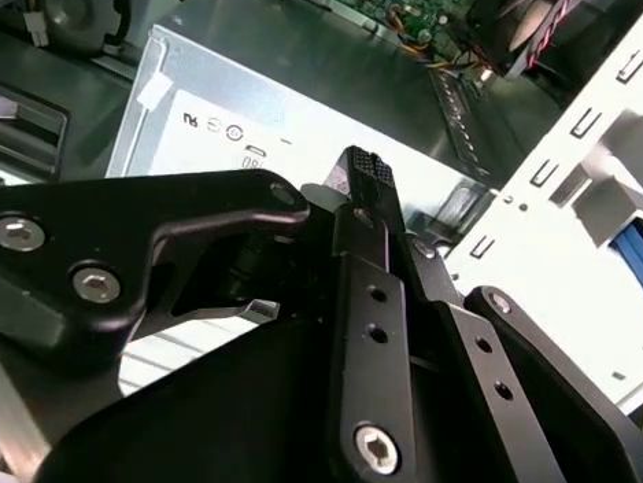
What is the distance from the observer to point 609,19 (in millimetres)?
173

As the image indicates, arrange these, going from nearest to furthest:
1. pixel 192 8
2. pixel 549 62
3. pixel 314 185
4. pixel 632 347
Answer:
pixel 314 185 → pixel 549 62 → pixel 192 8 → pixel 632 347

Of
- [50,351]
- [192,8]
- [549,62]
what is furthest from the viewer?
[192,8]

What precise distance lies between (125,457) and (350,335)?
35 millimetres

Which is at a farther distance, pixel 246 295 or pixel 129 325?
pixel 246 295

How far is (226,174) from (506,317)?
66 mm

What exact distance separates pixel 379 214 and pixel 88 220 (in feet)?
0.24

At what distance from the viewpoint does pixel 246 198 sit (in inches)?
4.22

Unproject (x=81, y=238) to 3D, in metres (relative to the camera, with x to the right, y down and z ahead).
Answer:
(-0.035, -0.001, 0.078)

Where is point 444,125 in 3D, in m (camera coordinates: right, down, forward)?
(0.058, -0.054, 0.251)

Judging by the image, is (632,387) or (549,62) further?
(632,387)

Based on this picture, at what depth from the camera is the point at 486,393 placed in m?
0.08

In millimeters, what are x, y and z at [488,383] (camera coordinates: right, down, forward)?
(26, 22, 85)

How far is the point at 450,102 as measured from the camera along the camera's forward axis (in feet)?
0.93

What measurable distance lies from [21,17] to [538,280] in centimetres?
41.4

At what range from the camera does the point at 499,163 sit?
0.23 meters

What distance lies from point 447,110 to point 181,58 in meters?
0.14

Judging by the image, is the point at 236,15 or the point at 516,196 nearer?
the point at 516,196

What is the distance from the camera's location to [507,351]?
0.361 ft

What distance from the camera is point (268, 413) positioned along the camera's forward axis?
73 mm

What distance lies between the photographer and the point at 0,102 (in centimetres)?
20.9

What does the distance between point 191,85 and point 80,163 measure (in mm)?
92

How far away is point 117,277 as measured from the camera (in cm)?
7.5
